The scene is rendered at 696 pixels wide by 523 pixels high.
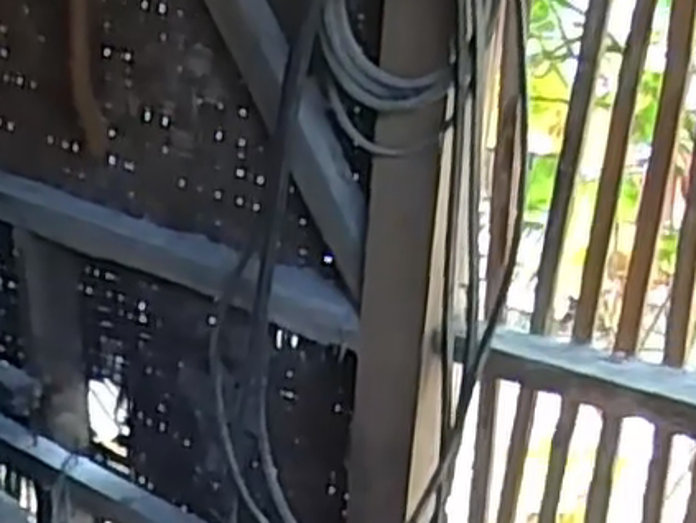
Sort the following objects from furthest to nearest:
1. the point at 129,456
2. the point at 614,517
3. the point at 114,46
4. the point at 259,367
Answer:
1. the point at 129,456
2. the point at 114,46
3. the point at 259,367
4. the point at 614,517

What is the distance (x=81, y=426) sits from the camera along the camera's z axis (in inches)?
62.79

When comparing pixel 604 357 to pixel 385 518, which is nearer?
pixel 604 357

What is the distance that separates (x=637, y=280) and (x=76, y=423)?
0.940m

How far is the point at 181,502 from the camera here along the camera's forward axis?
1475mm

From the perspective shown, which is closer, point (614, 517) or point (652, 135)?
point (652, 135)

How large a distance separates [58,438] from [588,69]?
39.02 inches

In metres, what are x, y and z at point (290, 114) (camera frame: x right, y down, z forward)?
(-0.060, -0.152, 1.095)

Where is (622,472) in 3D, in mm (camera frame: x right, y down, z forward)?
(294, 226, 1085)

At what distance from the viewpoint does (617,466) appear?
1088mm

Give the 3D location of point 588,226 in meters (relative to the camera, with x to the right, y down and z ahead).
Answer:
(0.240, -0.034, 1.042)

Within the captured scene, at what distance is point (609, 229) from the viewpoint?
3.380 ft

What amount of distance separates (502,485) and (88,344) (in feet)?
2.321

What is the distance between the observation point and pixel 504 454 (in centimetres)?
115.2

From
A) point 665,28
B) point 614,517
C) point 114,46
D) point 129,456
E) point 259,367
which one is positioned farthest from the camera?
point 129,456

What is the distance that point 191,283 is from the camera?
4.229ft

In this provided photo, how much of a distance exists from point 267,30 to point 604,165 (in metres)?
0.395

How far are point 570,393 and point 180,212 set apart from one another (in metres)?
0.573

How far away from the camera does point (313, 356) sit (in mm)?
1288

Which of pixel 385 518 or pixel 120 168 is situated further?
pixel 120 168

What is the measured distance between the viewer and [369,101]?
3.392 feet

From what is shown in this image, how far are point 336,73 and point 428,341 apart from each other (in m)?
0.285

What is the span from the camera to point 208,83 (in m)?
1.298
